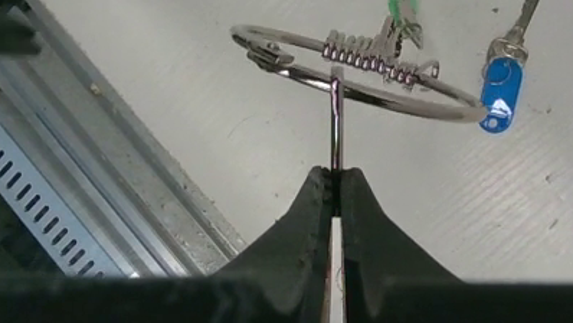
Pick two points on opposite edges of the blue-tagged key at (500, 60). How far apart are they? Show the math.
Physical size ≈ 2.3 cm
Opposite edges: (487, 58), (523, 66)
Size in pixels = sqrt((523 - 487)^2 + (66 - 58)^2) = 37 px
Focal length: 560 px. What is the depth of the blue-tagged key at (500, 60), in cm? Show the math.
Depth = focal length * physical size / size in pixels = 560 * 2.3 / 37 = 34.8 cm
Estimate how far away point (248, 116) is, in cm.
38.9
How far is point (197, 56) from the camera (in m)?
0.394
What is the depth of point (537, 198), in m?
0.359
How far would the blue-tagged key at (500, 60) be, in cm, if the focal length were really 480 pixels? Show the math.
Depth = focal length * physical size / size in pixels = 480 * 2.3 / 37 = 29.8 cm
